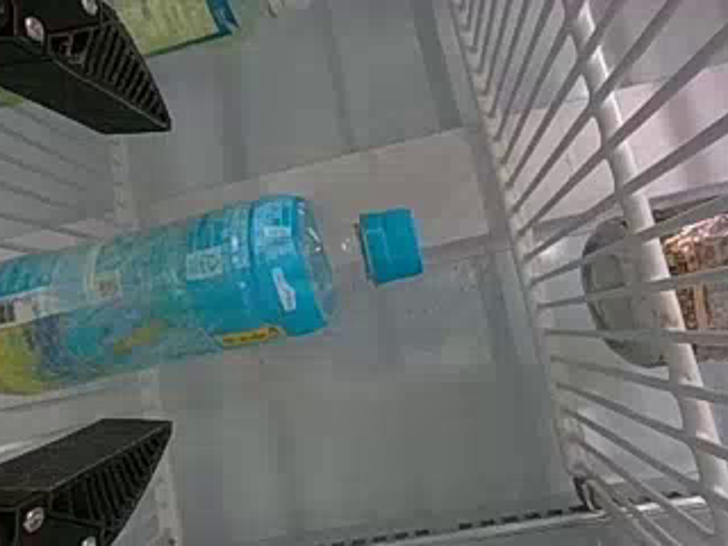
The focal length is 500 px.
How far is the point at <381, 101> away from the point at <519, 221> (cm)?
14.9cm
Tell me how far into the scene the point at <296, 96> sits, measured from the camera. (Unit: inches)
15.8in
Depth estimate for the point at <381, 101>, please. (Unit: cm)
39.5cm
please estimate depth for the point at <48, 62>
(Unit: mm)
123mm
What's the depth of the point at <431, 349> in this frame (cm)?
37.4cm
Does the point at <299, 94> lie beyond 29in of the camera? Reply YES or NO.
NO
